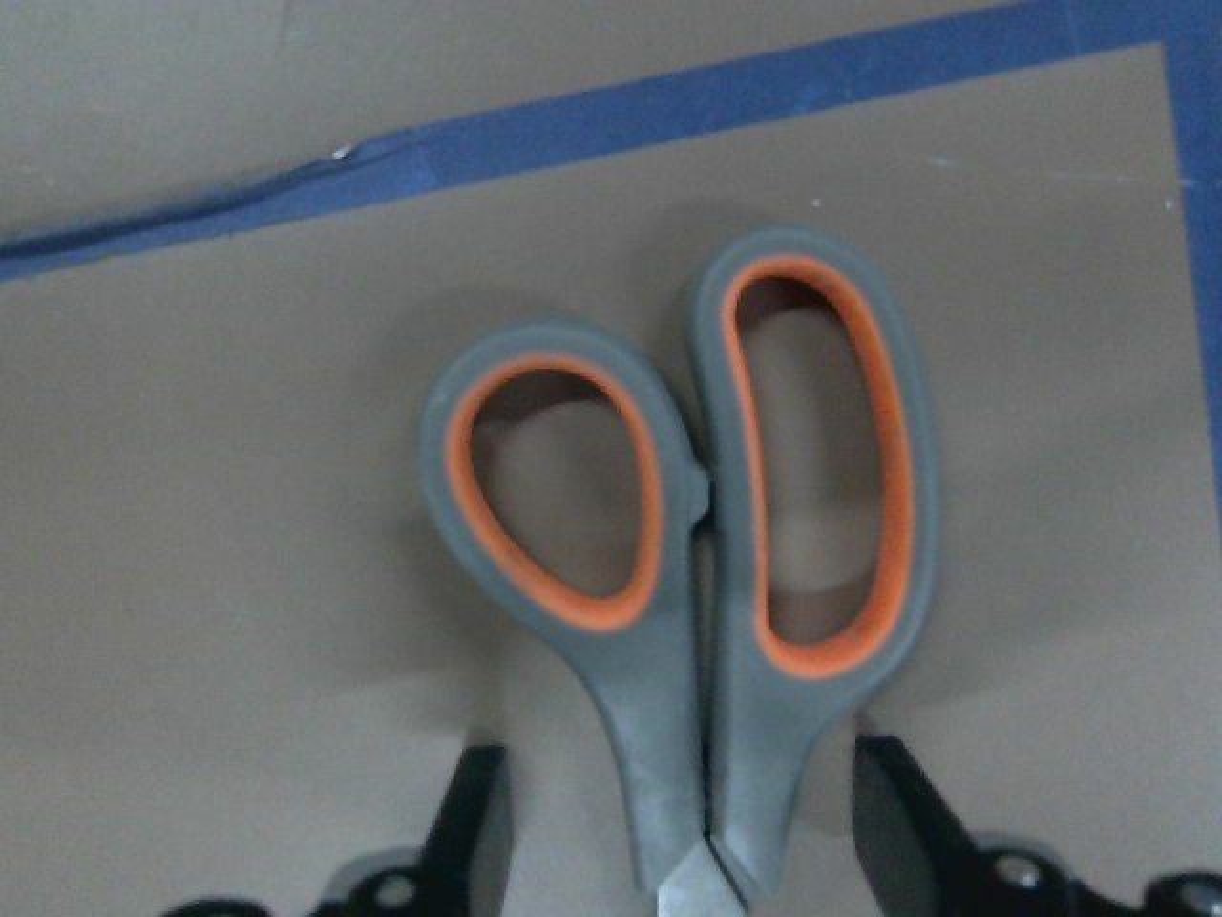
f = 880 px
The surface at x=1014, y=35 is 0.0 cm above the table.
